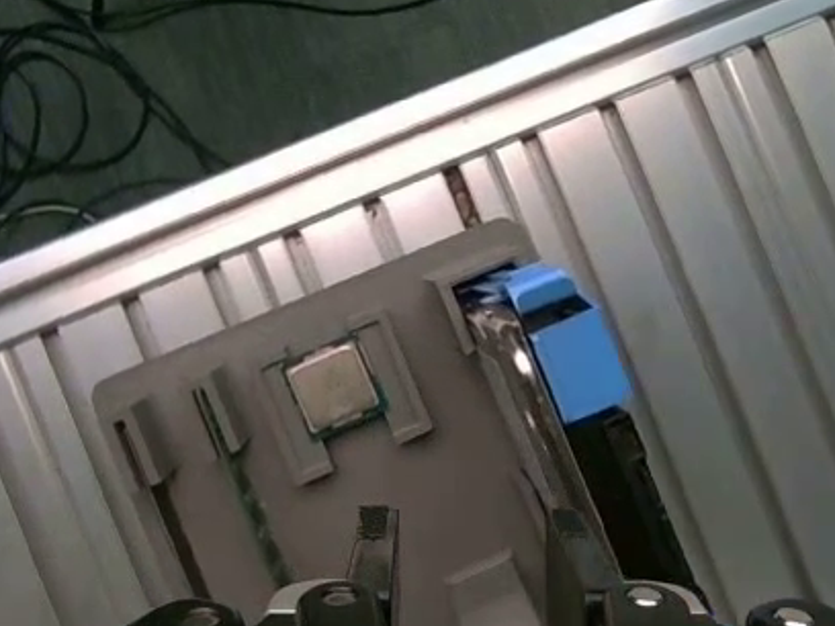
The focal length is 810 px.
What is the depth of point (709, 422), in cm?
37.6
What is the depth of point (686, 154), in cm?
38.1
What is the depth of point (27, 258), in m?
0.367
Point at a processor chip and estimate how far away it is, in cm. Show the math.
Position in the image: (332, 385)
Opposite edges: (317, 353), (349, 424)
Span in the image = sqrt((349 - 317)^2 + (424 - 353)^2) = 78 px
True span ≈ 3.4 cm
Depth = focal length * true span / span in the image = 810 * 3.4 / 78 = 35.3 cm
